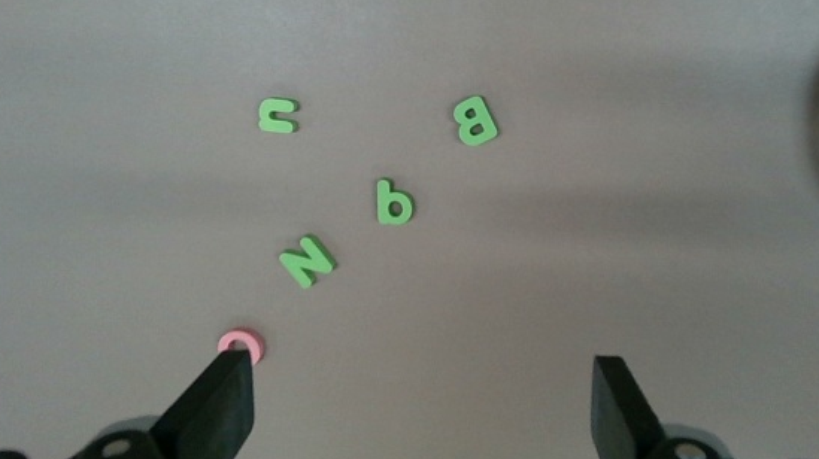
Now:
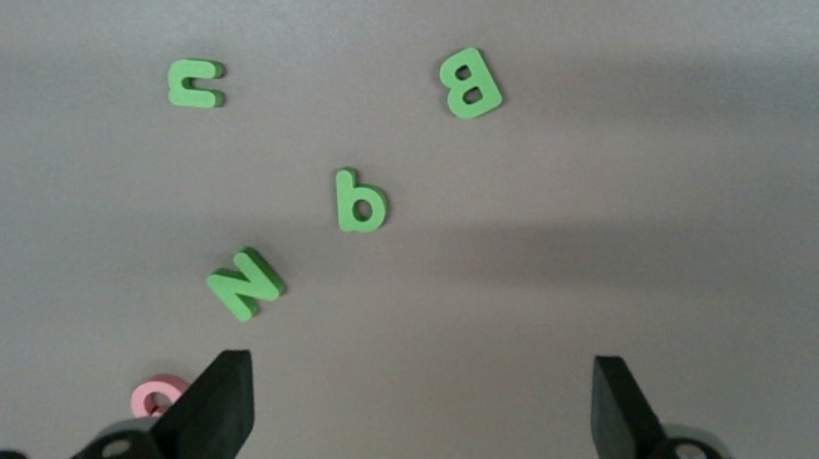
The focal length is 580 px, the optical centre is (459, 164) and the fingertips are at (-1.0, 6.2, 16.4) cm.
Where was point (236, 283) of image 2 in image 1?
[301, 260]
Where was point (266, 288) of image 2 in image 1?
[322, 263]
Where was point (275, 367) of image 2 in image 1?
[326, 322]
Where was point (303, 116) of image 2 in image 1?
[354, 141]
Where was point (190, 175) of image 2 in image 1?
[270, 180]
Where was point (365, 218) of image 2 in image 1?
[397, 214]
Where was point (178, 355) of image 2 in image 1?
[253, 312]
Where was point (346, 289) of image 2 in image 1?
[382, 265]
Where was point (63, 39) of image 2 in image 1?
[182, 81]
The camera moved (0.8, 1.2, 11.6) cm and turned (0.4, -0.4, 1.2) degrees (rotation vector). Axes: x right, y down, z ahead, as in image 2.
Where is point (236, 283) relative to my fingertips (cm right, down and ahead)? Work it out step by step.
Same point in image 1: (301, 260)
Lens distortion: small
Without the rotation = (301, 260) rotated by (-0.4, 0.4, -1.2) degrees = (307, 267)
Shift in x = 307 - 236 = 71 px
Pixels from centre = 307 - 459 = -152 px
Depth = (focal length * move right - pixels from centre * move ahead) / shift = (580 * 0.8 - (-152) * 11.6) / 71 = (464 - (-1763.2)) / 71 = 2227.2 / 71 = 31.4 cm
Right of the camera = (x - centre x) * depth / focal length = (236 - 459) * 31.4 / 580 = -12.1 cm
Down from the camera = (y - centre y) * depth / focal length = (283 - 164) * 31.4 / 580 = 6.4 cm
Offset = (right, down, depth) - fingertips = (-12.1, 6.4, 31.4) - (-1.0, 6.2, 16.4) = (-11.1, 0.2, 15.0) cm
Would the fingertips close on that exact spot? no
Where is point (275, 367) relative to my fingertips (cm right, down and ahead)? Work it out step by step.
Same point in image 1: (326, 322)
Lens distortion: small
Without the rotation = (326, 322) rotated by (-0.4, 0.4, -1.2) degrees = (333, 329)
Shift in x = 333 - 275 = 58 px
Pixels from centre = 333 - 459 = -126 px
Depth = (focal length * move right - pixels from centre * move ahead) / shift = (580 * 0.8 - (-126) * 11.6) / 58 = (464 - (-1461.6)) / 58 = 1925.6 / 58 = 33.2 cm
Right of the camera ≈ -10.6 cm
Down from the camera ≈ 11.7 cm
Offset = (right, down, depth) - fingertips = (-10.6, 11.7, 33.2) - (-1.0, 6.2, 16.4) = (-9.6, 5.5, 16.8) cm
Would the fingertips close on that exact spot? no
